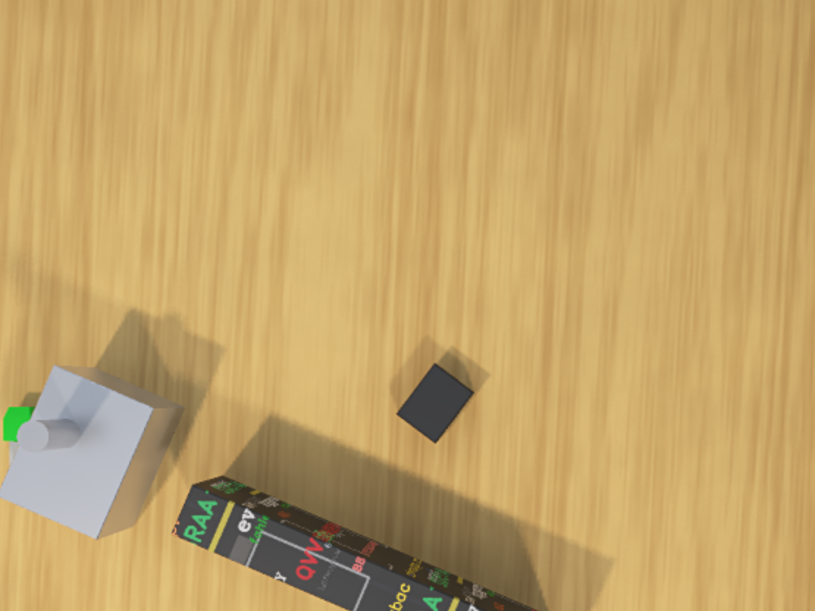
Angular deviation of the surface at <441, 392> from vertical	90°
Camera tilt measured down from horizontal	83°
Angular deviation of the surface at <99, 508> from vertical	89°
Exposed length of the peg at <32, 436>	34mm
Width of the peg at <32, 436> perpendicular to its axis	14mm
